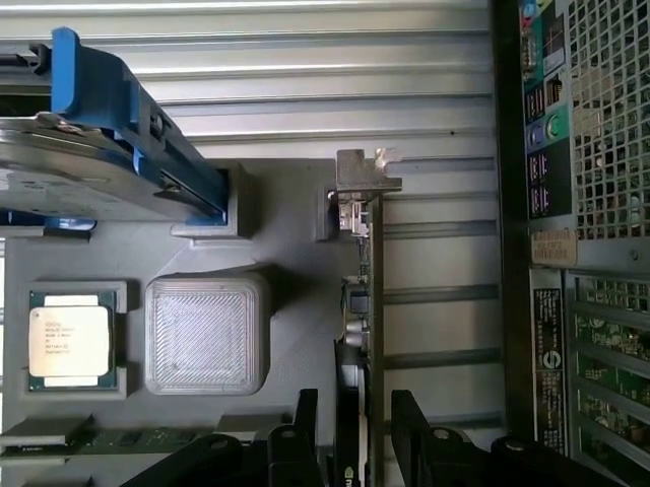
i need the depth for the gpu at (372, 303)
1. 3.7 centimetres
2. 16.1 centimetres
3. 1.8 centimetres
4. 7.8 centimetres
2. 16.1 centimetres

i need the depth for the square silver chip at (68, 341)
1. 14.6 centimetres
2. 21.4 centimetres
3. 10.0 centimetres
2. 21.4 centimetres

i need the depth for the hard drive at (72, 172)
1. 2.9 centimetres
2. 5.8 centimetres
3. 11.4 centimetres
3. 11.4 centimetres

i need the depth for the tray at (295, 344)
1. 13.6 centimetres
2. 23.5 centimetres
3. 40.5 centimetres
2. 23.5 centimetres

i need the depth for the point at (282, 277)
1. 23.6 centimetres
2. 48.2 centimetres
1. 23.6 centimetres

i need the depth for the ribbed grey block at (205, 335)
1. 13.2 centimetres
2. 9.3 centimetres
2. 9.3 centimetres

